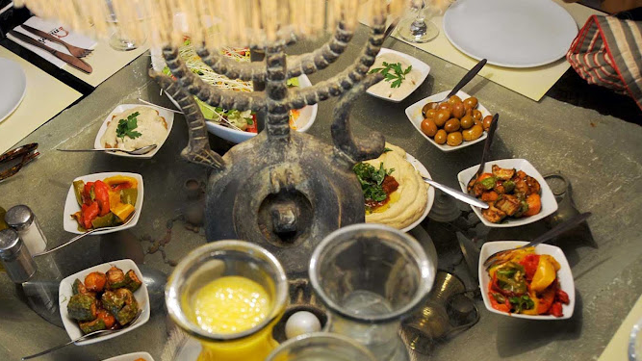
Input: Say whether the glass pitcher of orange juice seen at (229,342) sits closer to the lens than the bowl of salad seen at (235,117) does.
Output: yes
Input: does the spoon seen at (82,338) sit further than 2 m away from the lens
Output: no
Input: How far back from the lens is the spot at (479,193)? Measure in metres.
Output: 1.31
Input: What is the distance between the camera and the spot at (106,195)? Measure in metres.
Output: 1.31
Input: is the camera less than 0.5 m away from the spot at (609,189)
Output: no
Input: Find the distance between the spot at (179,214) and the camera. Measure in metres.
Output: 1.35
